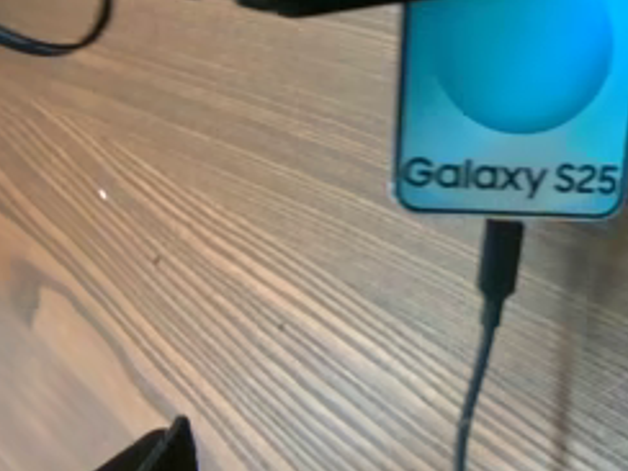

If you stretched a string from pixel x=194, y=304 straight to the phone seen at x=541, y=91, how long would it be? 10.3 inches
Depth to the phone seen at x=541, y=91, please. 8.4 inches
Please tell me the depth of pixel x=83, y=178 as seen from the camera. 20.6 inches
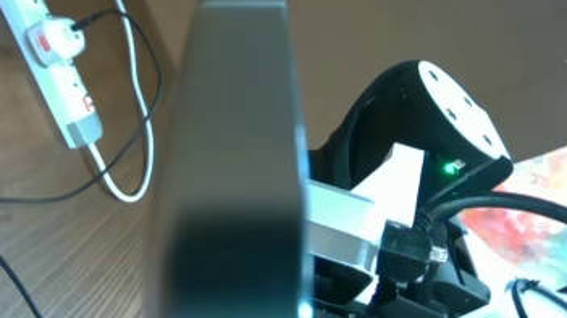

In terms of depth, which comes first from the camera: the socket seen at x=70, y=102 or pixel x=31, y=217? Pixel x=31, y=217
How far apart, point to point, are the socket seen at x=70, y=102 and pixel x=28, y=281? 8.5 inches
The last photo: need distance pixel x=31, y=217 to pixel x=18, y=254 1.7 inches
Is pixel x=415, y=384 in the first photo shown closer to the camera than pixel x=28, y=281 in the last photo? Yes
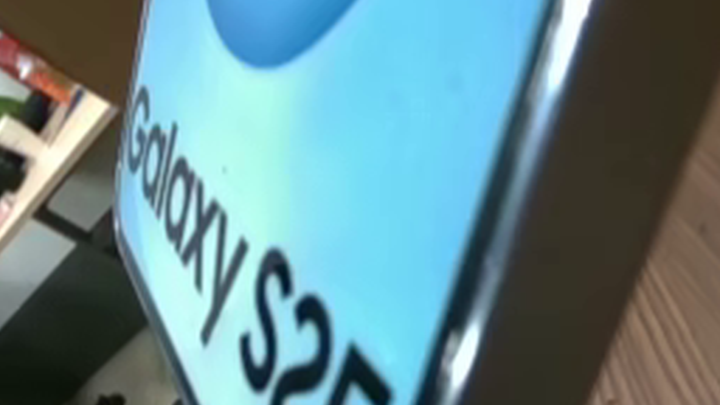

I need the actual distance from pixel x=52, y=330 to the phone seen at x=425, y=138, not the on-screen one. 134.1 inches
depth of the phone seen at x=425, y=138 1.6 inches
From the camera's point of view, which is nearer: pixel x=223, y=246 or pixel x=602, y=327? Pixel x=602, y=327
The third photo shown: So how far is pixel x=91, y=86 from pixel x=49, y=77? 71.1 inches
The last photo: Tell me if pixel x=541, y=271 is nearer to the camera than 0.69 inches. No
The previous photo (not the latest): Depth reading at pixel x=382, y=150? 9.4 inches
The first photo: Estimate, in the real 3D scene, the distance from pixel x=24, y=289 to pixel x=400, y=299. 13.9 inches
